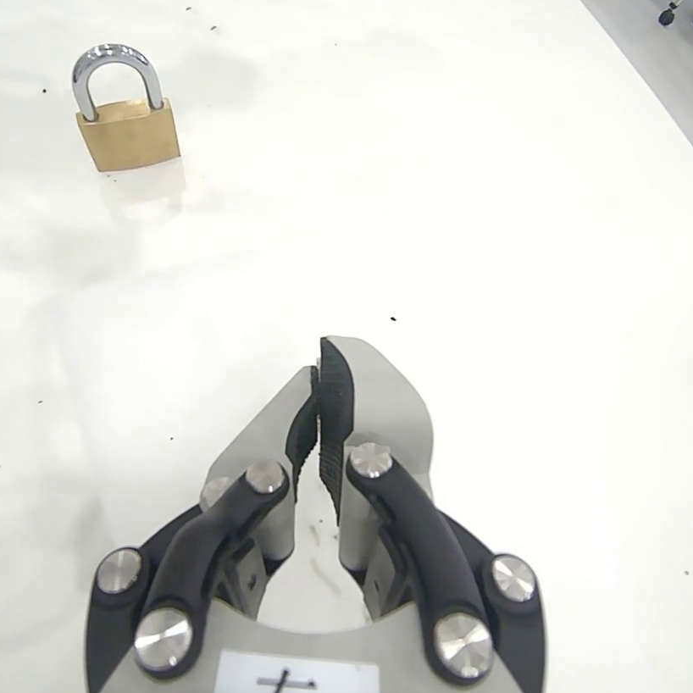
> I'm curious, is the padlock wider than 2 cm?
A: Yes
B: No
A
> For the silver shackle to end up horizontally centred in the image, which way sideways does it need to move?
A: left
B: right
B
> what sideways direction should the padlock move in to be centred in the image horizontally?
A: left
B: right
B
